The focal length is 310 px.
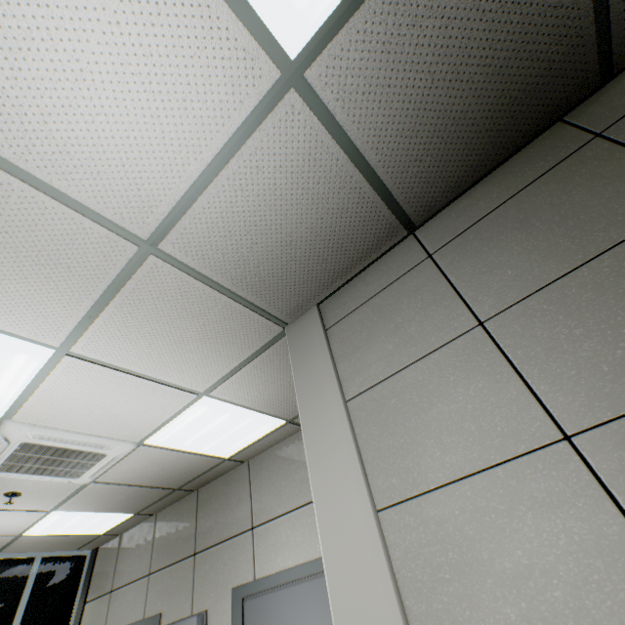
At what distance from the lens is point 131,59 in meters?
1.05

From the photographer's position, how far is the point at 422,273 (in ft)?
5.32

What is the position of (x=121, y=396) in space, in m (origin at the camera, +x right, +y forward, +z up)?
(-1.45, 2.37, -0.64)

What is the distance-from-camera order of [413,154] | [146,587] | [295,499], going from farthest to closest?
[146,587] → [295,499] → [413,154]

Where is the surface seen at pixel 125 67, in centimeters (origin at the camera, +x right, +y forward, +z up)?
(-64, 106, 83)

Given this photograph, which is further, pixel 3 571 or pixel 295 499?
pixel 3 571

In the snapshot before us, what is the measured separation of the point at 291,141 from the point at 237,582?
3831mm

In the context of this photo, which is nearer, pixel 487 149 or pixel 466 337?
pixel 466 337

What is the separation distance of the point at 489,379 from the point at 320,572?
7.85 ft

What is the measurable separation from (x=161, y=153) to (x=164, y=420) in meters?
2.25

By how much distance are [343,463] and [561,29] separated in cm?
197

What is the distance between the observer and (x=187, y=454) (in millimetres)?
3285

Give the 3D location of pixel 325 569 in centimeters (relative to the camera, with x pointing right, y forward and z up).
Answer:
(5, 126, -103)

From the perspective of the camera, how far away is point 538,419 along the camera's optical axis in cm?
104

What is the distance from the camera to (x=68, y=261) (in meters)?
1.52

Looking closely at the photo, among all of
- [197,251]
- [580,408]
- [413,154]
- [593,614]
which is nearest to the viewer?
[593,614]

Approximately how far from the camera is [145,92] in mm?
1118

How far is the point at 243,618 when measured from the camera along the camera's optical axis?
2826 mm

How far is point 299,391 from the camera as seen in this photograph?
1797mm

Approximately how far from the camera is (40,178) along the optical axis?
1.25 meters

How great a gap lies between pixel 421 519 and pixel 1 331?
91.6 inches

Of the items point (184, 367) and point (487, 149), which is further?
point (184, 367)

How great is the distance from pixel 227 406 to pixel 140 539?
11.2ft
